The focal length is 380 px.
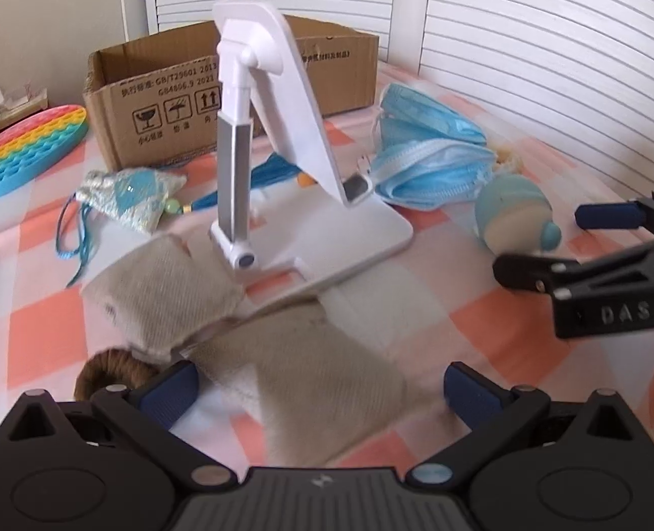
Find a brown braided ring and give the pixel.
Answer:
(108, 376)

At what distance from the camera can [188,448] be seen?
6.7 cm

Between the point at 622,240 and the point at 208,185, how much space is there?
0.309 m

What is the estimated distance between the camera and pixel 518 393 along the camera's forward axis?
0.291ft

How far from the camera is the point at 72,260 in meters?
0.197

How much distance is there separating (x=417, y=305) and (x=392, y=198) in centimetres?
7.5

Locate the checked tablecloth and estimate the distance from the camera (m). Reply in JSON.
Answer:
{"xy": [43, 320], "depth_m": 0.164}

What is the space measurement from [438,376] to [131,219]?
191 millimetres

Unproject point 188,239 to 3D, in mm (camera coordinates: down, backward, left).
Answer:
(-16, -208, 80)

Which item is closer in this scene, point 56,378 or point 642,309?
point 642,309

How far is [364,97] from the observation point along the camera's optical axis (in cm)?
33.3

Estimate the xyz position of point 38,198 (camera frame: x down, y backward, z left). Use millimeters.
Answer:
(-59, -246, 243)

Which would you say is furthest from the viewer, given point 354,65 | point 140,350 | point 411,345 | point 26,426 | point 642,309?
point 354,65

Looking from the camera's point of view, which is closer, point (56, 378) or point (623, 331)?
point (623, 331)

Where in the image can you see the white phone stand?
[275,149]

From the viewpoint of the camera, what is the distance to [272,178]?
252 millimetres

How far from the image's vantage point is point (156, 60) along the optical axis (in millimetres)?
401

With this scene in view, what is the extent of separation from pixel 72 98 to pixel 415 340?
1026mm

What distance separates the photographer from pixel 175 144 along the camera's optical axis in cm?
26.3

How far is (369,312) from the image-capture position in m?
0.175
